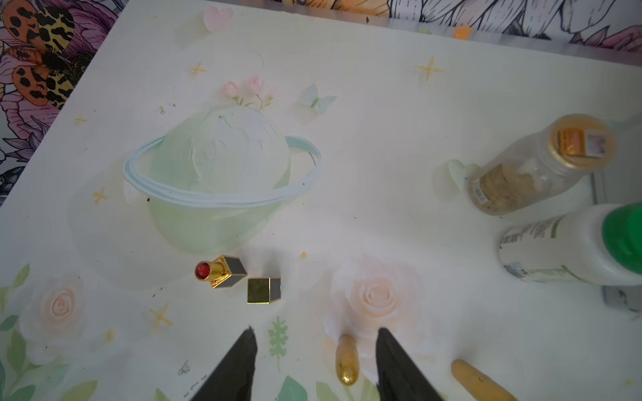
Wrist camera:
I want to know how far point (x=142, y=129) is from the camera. 12.9 in
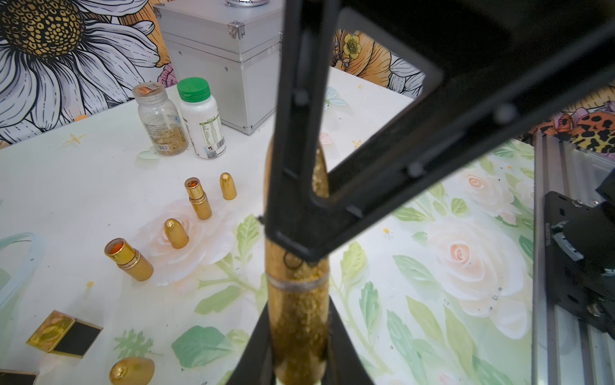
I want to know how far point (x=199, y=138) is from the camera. 12.9 in
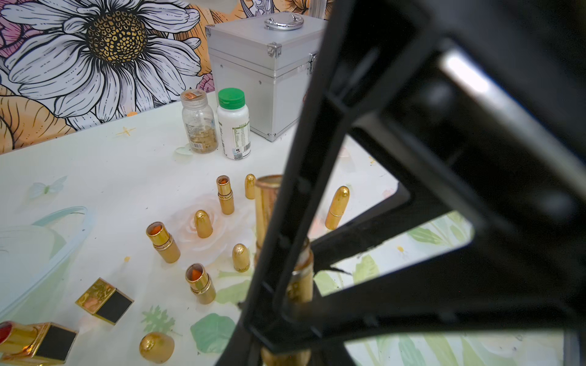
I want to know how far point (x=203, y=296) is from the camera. 8.2 in
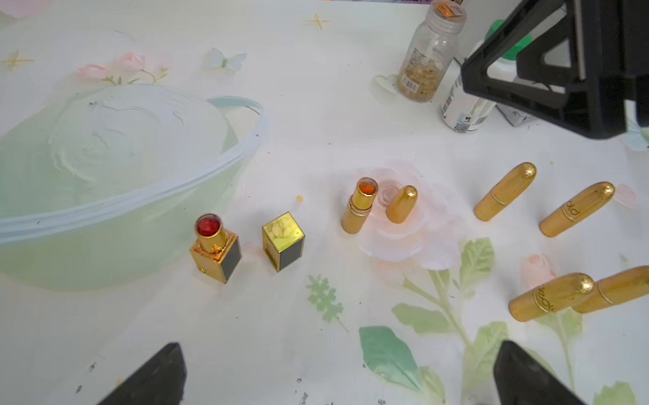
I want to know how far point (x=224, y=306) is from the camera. 9.5 in
